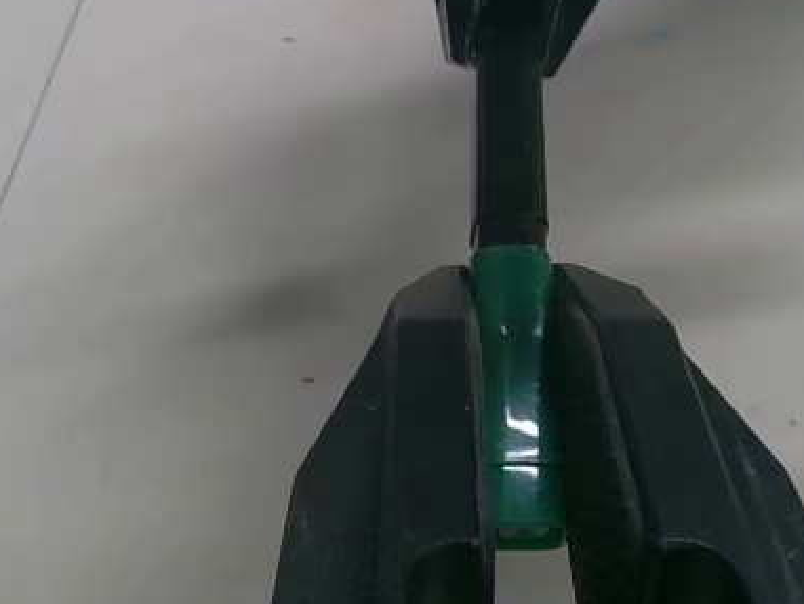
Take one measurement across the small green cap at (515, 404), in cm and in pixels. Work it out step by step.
Actual size ≈ 3.3 cm
Endpoints: (509, 245), (522, 549)
Size in the image = √((522 - 509)² + (549 - 245)²) = 304 px
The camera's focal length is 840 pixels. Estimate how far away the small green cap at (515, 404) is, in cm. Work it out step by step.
Distance = focal length × actual size / size in the image = 840 × 3.3 / 304 = 9.1 cm
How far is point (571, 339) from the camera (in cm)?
8.4
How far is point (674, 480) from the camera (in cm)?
6.3
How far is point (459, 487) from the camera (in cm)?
6.2
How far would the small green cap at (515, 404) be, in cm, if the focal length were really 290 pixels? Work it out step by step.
Distance = focal length × actual size / size in the image = 290 × 3.3 / 304 = 3.1 cm
